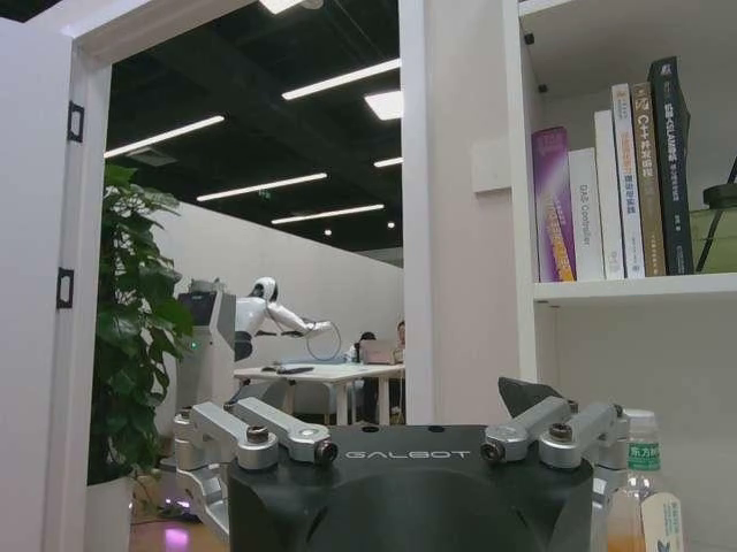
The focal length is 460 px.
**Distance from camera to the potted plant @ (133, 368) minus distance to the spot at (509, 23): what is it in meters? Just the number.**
1.38

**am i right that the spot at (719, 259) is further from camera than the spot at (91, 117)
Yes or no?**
No.

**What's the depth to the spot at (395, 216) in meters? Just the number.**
6.82

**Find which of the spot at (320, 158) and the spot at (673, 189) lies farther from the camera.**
spot at (320, 158)

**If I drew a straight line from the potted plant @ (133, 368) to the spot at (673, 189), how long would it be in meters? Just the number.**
2.03

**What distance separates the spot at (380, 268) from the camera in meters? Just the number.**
6.72

